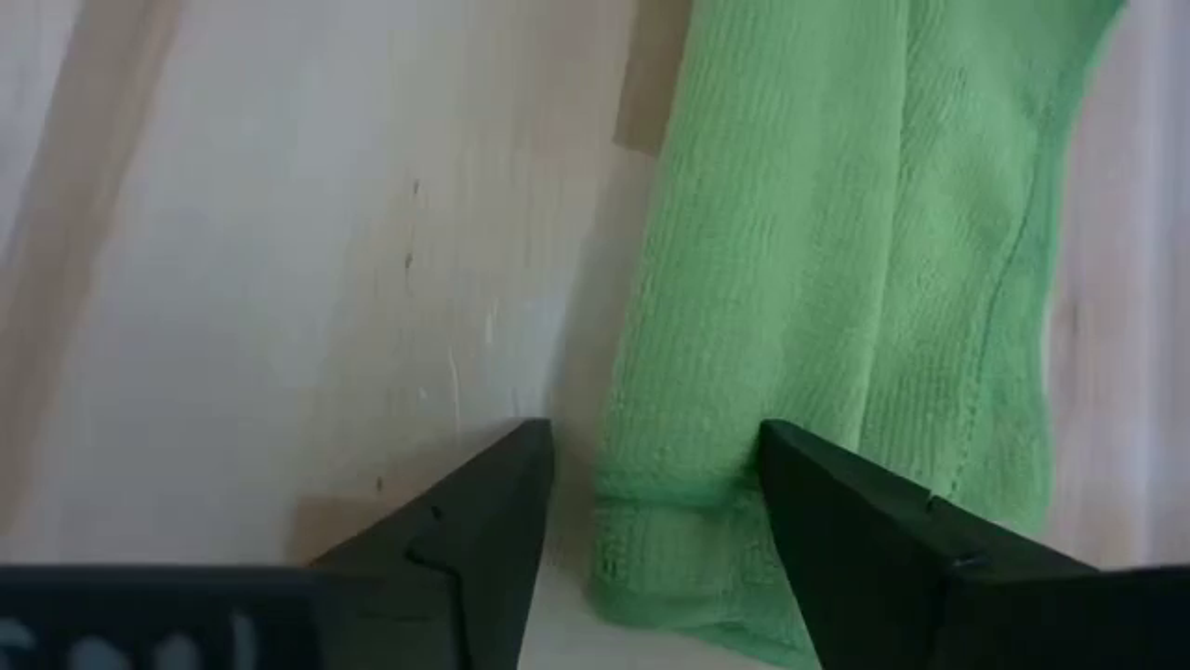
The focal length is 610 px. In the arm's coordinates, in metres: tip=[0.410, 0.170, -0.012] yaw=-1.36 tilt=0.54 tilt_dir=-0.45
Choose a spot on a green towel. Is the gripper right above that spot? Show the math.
Green towel: pixel (837, 315)
Spot straight below the gripper: (654, 440)
Gap right in the image ≈ 0.034 m
Gap up in the image ≈ 0.022 m
Image right, in the arm's axes = (cos(yaw), sin(yaw)) = (cos(-1.36), sin(-1.36)) = (0.209, -0.978)
Image up, in the arm's axes = (-sin(yaw), cos(yaw)) = (0.978, 0.209)
Move = gap right · image right + gap up · image up = 0.034 · (0.209, -0.978) + 0.022 · (0.978, 0.209) = (0.029, -0.029) m
Target = tip + move = (0.410, 0.170) + (0.029, -0.029) = (0.439, 0.141) m
Distance to move = √(0.029² + (-0.029)²) = 0.041 m
Lined up (within 0.02 m)? 0.041 ≥ 0.02, so no
